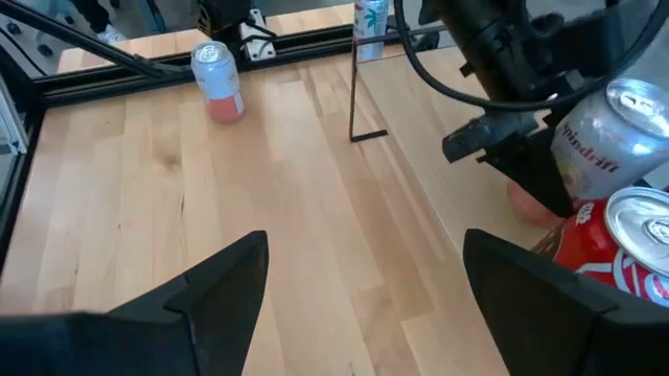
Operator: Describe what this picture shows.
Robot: A black gripper looks over a light wooden tabletop with several drink cans around it and another black robot arm at the upper right.
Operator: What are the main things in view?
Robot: Drink cans, a wooden table, black robot arm parts, a cable
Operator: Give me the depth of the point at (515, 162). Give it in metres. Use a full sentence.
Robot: The z-distance from the camera to the point at (515, 162) is 0.268 m.
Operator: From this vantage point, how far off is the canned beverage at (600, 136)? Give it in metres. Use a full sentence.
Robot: The z-distance from the camera to the canned beverage at (600, 136) is 0.222 m.
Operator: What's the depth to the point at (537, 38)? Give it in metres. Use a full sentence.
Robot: The range from the camera to the point at (537, 38) is 0.248 m.
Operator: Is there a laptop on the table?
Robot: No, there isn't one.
